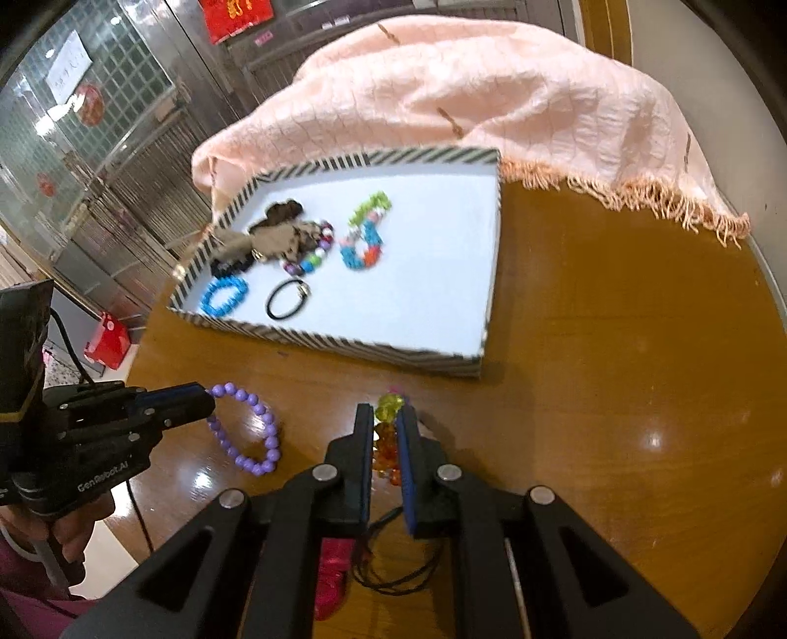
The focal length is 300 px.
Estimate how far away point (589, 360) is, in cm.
16.8
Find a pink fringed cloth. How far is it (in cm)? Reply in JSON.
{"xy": [564, 111], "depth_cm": 19.9}
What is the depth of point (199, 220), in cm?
92.3
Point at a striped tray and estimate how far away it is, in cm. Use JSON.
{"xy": [419, 309], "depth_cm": 22.4}
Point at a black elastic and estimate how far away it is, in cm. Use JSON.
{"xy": [304, 291], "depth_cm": 26.3}
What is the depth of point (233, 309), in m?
0.29
